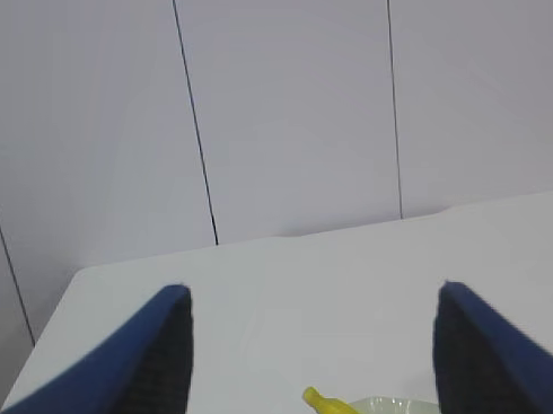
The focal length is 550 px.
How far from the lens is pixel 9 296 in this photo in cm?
115.0

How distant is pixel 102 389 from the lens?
0.265 ft

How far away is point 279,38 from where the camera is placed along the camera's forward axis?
3.337ft

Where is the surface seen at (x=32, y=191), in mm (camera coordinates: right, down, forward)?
(-461, -31, 1080)

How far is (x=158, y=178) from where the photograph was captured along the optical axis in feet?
3.586

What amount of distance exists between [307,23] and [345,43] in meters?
0.082

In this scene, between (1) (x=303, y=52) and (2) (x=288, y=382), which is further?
(1) (x=303, y=52)

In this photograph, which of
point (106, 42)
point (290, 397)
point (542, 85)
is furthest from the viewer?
point (542, 85)

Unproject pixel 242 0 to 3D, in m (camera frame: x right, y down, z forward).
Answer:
(-0.062, -0.372, 0.987)

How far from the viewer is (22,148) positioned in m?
1.051

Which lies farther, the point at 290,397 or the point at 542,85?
the point at 542,85

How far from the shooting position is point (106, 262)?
1143 millimetres

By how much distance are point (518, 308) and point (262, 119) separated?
56.1 cm

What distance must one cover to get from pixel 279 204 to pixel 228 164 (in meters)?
0.134

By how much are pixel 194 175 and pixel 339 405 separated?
0.640 meters

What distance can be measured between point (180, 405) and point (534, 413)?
0.067 metres

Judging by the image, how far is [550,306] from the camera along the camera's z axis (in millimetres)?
790

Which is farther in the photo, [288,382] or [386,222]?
[386,222]

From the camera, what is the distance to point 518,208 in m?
1.122

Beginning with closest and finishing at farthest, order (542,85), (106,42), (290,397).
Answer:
1. (290,397)
2. (106,42)
3. (542,85)

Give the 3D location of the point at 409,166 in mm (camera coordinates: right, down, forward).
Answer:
(274, -84, 1132)

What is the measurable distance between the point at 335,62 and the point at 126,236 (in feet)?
1.754

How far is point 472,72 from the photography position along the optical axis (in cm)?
107.4
